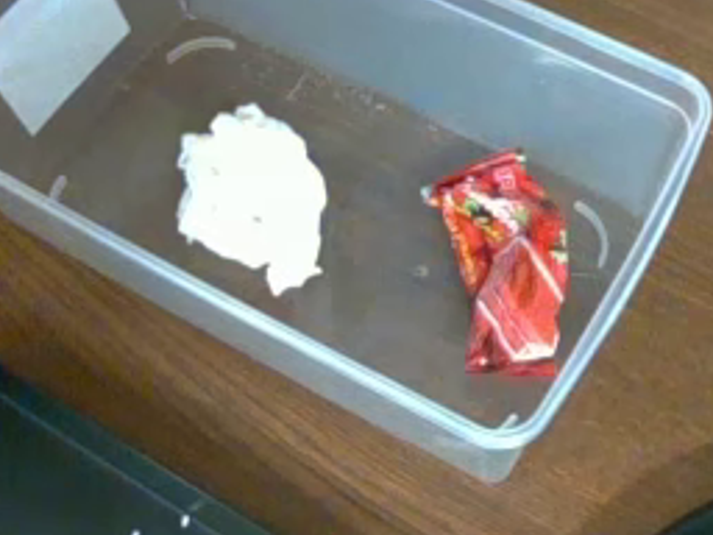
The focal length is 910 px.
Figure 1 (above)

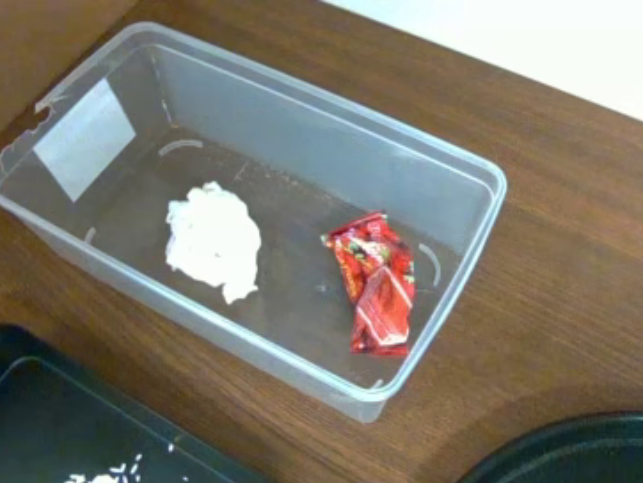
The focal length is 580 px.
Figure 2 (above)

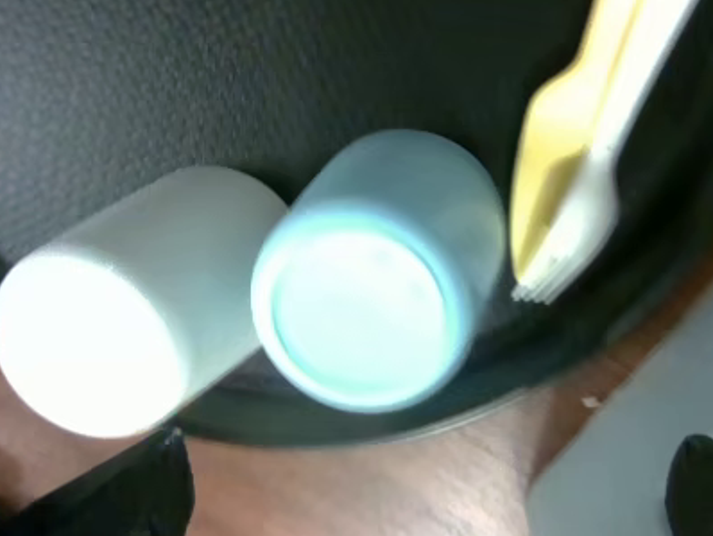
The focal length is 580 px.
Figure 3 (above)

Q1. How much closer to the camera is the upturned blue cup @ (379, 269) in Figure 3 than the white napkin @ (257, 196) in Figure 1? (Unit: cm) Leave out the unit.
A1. 29.2

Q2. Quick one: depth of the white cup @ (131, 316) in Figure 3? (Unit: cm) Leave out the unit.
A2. 15.0

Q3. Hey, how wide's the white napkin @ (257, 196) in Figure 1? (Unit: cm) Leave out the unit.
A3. 7.2

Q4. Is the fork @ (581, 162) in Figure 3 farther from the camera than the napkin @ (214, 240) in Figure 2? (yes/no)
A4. No

